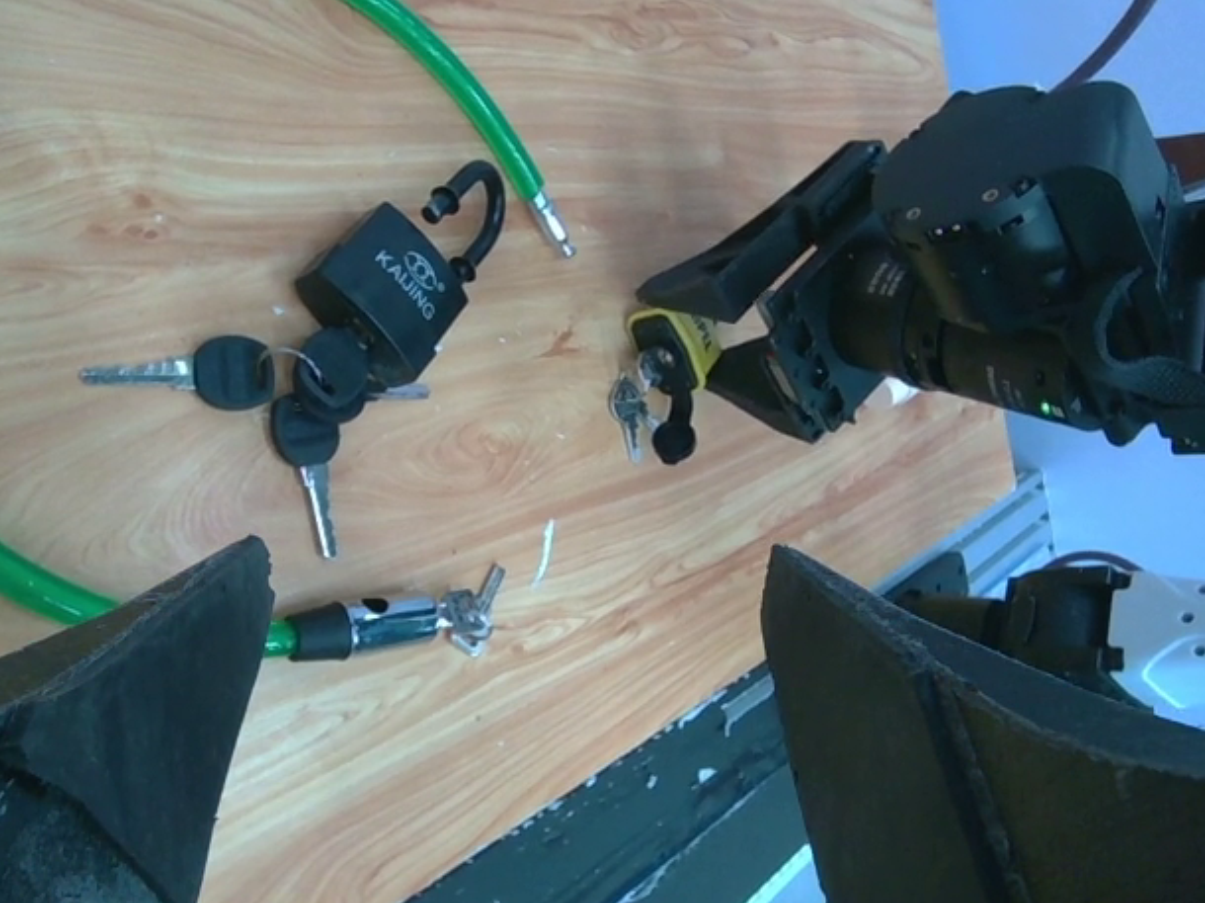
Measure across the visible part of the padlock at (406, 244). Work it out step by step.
Actual span ≈ 5.1 cm
Edge pixels: (373, 210), (465, 305)
Apparent span = sqrt((465 - 373)^2 + (305 - 210)^2) = 132 px
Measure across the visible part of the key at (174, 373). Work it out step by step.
Actual span ≈ 6.2 cm
Edge pixels: (80, 373), (271, 373)
Apparent span = 271 - 80 = 191 px
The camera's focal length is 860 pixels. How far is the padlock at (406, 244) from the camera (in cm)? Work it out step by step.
Distance from the camera = focal length * actual span / apparent span = 860 * 5.1 / 132 = 33.2 cm
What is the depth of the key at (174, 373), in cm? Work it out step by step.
Distance from the camera = focal length * actual span / apparent span = 860 * 6.2 / 191 = 27.9 cm
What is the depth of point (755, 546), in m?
0.501
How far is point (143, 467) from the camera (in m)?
0.285
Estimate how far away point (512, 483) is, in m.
0.387
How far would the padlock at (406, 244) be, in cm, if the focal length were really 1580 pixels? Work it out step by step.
Distance from the camera = focal length * actual span / apparent span = 1580 * 5.1 / 132 = 61.0 cm
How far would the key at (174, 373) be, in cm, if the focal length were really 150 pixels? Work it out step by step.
Distance from the camera = focal length * actual span / apparent span = 150 * 6.2 / 191 = 4.9 cm
